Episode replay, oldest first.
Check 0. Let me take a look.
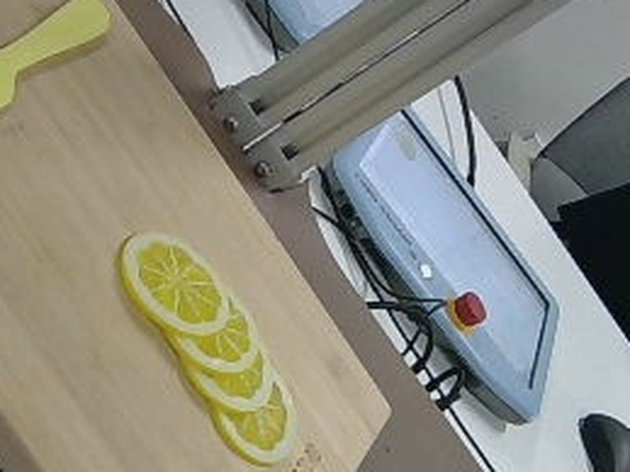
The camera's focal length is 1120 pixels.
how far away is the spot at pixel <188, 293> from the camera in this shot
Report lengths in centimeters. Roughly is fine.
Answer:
53
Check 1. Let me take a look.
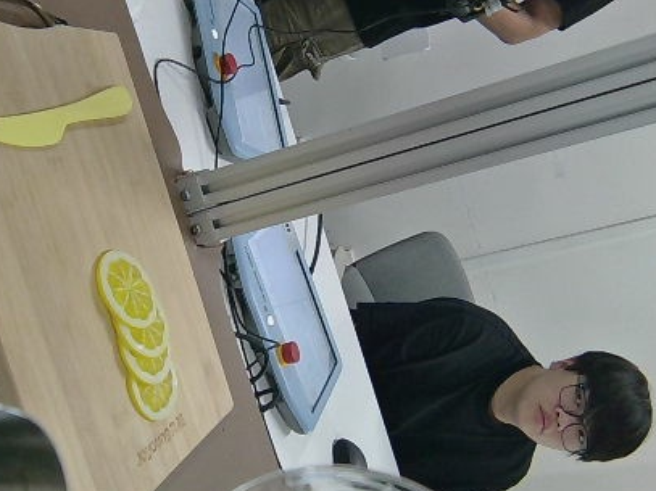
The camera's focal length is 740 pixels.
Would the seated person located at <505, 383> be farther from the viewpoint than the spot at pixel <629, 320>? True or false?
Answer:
False.
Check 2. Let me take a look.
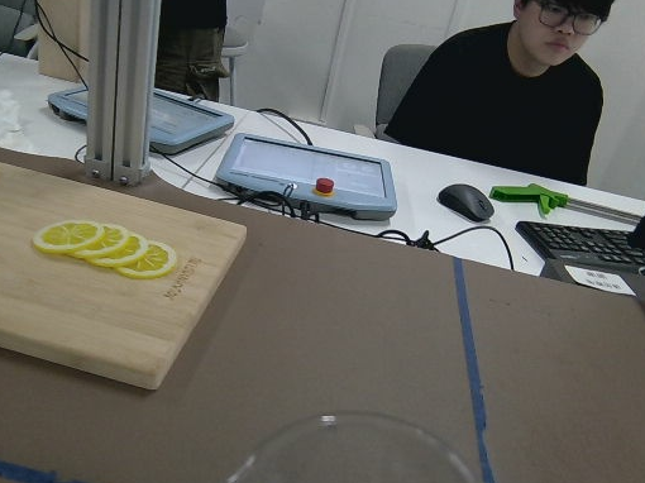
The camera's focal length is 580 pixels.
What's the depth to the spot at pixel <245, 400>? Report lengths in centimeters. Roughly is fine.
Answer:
42
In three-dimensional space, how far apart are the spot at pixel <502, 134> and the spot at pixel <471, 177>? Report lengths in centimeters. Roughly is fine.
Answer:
27
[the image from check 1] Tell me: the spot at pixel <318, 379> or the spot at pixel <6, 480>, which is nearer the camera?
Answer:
spot at pixel <6, 480>
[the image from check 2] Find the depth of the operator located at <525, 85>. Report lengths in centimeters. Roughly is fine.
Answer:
139
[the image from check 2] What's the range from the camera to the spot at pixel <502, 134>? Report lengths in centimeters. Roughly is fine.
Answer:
142
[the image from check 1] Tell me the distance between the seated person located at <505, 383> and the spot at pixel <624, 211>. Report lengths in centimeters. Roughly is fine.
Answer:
111
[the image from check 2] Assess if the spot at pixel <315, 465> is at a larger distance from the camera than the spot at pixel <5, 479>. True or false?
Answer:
False.
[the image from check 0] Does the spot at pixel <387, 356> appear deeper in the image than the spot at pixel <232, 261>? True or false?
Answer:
True.
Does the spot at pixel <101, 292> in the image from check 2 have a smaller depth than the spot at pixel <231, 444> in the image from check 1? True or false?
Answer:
True.
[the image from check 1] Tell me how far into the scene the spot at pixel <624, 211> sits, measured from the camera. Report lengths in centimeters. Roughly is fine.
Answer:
242
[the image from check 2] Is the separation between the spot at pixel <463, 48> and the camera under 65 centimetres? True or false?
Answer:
False.
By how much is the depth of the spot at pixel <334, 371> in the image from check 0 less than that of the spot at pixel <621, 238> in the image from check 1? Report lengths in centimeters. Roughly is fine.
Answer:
183
